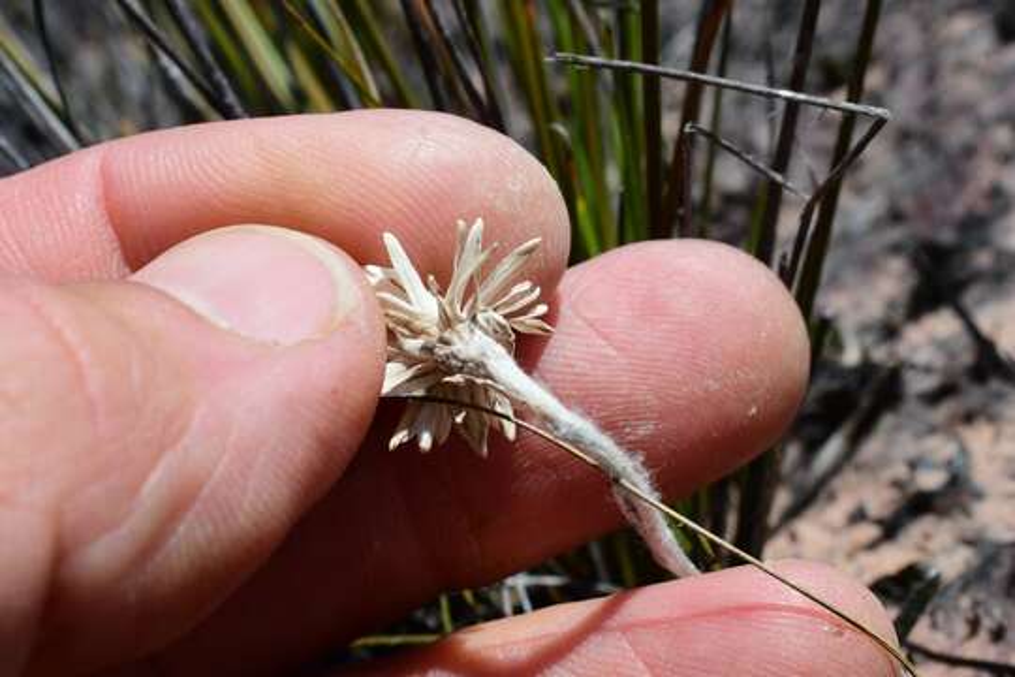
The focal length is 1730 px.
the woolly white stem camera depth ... 9.1 cm.
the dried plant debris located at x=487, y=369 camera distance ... 9.1 cm.
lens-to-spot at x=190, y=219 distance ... 10.2 cm.
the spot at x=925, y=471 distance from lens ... 11.6 cm.
